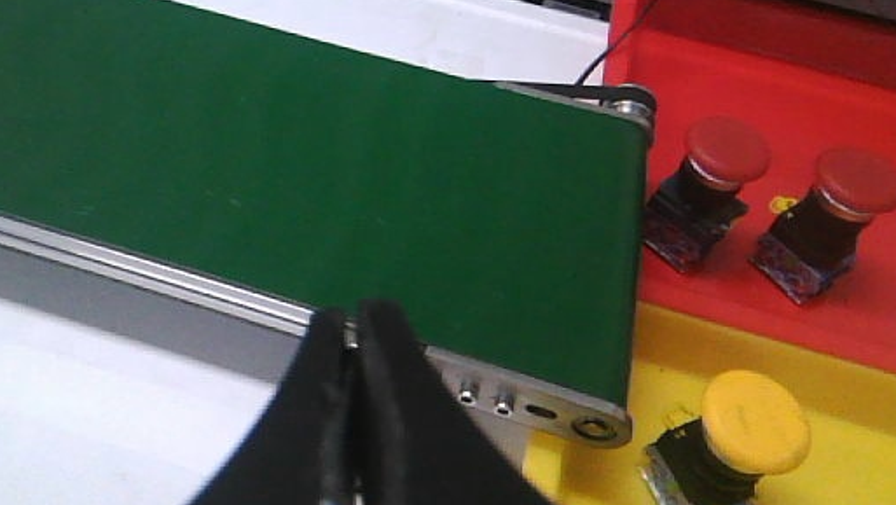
Hey, how wide's the yellow button @ (x=755, y=421)? Tell me briefly. Somewhere near 3.6cm.
please estimate depth for the yellow button @ (x=755, y=421)
Tell me briefly. Depth: 30.3cm.
Estimate the real-world distance between the yellow button @ (x=755, y=421) and the red tray @ (x=816, y=76). Tell me briefly. Roughly 31.6cm.
Where along the depth axis is the red tray, counting from the camera? Tell me briefly. 54.3cm, roughly.
